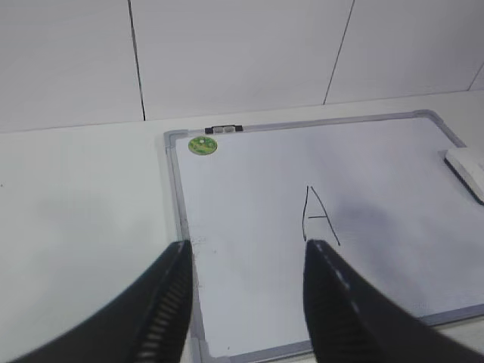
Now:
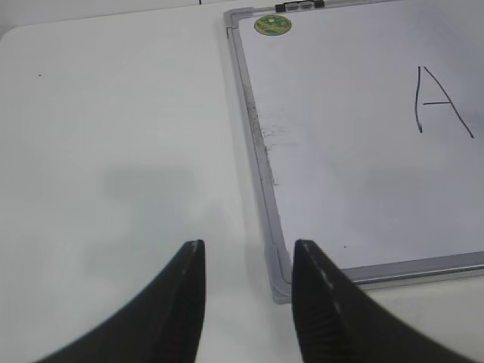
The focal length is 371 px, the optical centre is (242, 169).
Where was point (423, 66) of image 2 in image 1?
[310, 186]
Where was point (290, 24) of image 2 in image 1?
[216, 145]
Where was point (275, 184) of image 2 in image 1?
[200, 286]
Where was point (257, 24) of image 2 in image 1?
[190, 144]
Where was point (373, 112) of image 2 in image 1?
[273, 224]
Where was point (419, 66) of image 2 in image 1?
[307, 186]
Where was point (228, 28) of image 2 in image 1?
[167, 147]
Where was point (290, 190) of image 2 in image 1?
[210, 292]
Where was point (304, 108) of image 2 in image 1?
[224, 220]
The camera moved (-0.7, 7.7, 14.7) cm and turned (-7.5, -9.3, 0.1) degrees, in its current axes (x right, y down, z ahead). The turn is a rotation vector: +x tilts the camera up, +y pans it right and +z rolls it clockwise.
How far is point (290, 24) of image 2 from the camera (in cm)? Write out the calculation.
Same point in image 1: (216, 145)
Lens distortion: small
Corrected for the turn = (216, 145) rotated by (7.5, 9.3, -0.1) degrees = (276, 95)
Parallax in y = 95 - 24 = 71 px
Pixels from centre = 95 - 169 = -74 px
Depth = (focal length × move down - pixels from centre × move ahead) / parallax = (371 × 7.7 - (-74) × 14.7) / 71 = (2856.7 - (-1087.8)) / 71 = 3944.5 / 71 = 55.6 cm
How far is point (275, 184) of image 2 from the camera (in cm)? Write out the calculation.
Same point in image 1: (200, 286)
Lens distortion: small
Corrected for the turn = (200, 286) rotated by (7.5, 9.3, -0.1) degrees = (261, 234)
Parallax in y = 234 - 184 = 50 px
Pixels from centre = 234 - 169 = 65 px
Depth = (focal length × move down - pixels from centre × move ahead) / parallax = (371 × 7.7 - 65 × 14.7) / 50 = (2856.7 - 955.5) / 50 = 1901.2 / 50 = 38.0 cm
